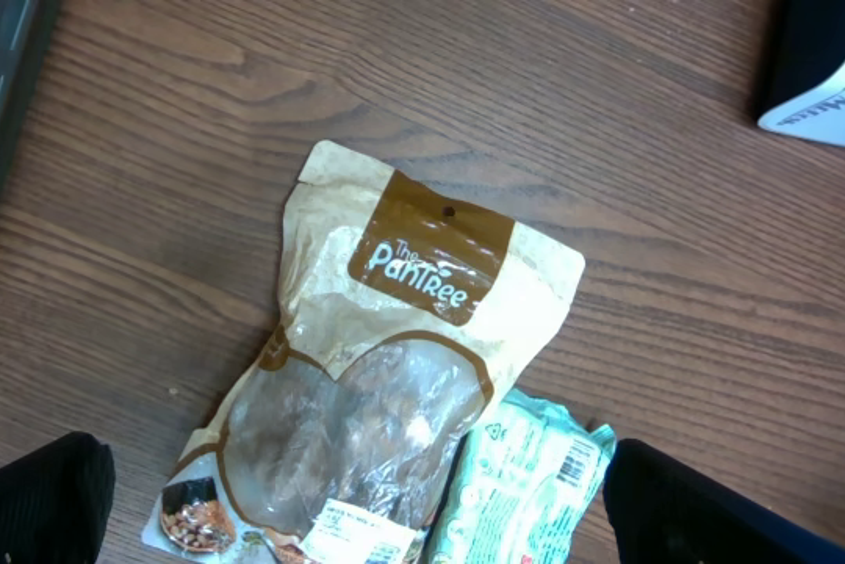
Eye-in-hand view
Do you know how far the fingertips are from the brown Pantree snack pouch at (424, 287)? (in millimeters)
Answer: Roughly 165 mm.
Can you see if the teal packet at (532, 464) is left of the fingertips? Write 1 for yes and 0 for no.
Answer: 0
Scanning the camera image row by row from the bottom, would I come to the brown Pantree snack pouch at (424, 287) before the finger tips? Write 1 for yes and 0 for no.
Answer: 0.
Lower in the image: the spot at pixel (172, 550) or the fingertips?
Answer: The spot at pixel (172, 550).
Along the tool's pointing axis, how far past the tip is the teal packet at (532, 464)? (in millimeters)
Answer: Roughly 129 mm.
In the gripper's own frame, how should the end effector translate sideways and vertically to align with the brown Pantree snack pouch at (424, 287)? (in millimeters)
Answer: 36 mm right, then 41 mm down.
